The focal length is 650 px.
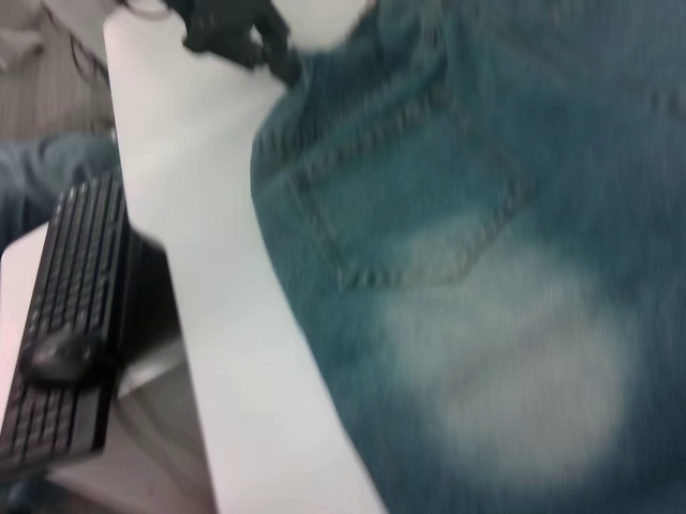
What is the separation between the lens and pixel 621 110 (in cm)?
35.5

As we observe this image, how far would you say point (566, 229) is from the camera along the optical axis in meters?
0.33

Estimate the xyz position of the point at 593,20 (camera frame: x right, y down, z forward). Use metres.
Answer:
(0.151, -0.148, 0.406)

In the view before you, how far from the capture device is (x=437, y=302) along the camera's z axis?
0.33 metres

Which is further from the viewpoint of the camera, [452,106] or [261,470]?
[452,106]

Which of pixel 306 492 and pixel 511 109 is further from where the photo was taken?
pixel 511 109

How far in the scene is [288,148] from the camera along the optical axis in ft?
1.48

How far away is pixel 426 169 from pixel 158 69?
0.36 m

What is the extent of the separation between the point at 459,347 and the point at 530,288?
0.04 m

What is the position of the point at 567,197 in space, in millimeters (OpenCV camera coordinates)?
(112, -32, 337)

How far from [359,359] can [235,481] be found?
8.5 cm

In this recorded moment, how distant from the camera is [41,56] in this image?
112.05 inches

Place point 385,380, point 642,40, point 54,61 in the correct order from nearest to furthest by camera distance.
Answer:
1. point 385,380
2. point 642,40
3. point 54,61

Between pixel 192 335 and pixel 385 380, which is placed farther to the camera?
pixel 192 335

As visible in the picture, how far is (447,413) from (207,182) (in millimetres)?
272

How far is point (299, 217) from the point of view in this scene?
40.6 centimetres

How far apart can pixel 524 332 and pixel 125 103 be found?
18.20 inches

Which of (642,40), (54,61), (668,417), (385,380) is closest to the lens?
(668,417)

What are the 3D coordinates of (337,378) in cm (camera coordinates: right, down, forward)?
(-0.7, 6.0, 32.6)

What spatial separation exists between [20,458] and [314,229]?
1.298 feet

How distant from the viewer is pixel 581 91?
37.4 centimetres

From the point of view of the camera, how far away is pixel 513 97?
39.3 centimetres

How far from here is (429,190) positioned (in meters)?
0.38
